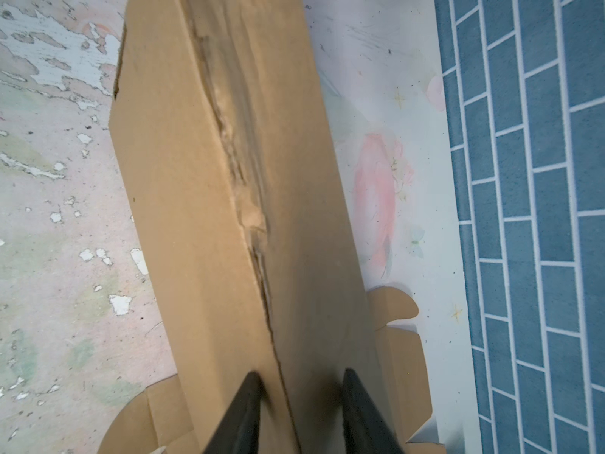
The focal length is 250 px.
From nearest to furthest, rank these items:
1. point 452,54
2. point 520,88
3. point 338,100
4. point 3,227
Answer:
point 3,227 < point 338,100 < point 520,88 < point 452,54

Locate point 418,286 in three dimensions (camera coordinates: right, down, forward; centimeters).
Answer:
(17.1, 8.3, 38.0)

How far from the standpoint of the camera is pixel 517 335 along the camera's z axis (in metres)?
0.414

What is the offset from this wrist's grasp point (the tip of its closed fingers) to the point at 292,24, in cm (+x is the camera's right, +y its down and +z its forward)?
(-0.1, -12.5, 0.6)

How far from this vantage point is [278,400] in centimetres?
7.8

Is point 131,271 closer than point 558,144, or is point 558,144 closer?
point 131,271

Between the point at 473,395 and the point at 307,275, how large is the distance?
52.9cm

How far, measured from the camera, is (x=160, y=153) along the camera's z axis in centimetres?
11.2

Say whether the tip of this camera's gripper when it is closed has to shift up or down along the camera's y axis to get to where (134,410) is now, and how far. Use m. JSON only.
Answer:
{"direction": "down", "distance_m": 0.080}

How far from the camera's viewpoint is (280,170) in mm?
86

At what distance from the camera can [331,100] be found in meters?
0.315

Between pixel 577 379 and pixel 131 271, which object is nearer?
pixel 131 271

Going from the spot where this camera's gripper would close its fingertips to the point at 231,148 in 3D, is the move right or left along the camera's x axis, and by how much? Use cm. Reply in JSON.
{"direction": "left", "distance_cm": 1.7}

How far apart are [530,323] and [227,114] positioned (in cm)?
52.3

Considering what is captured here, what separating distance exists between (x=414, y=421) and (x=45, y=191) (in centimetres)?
46.4

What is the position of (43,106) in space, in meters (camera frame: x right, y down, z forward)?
(-0.183, -0.080, 0.180)

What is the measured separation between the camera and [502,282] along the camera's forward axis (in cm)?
42.6

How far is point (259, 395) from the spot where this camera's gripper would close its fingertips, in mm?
13

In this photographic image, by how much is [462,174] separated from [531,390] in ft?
1.130

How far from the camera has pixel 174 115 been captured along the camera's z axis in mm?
90

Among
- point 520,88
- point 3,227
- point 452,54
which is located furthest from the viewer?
point 452,54

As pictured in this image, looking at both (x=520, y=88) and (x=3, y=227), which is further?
(x=520, y=88)

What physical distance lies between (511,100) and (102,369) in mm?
576

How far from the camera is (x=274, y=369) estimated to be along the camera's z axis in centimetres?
7.7

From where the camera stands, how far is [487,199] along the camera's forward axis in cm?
43.4

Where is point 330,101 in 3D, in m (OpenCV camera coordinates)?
(0.033, -0.140, 0.314)

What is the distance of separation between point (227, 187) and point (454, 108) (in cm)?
51.8
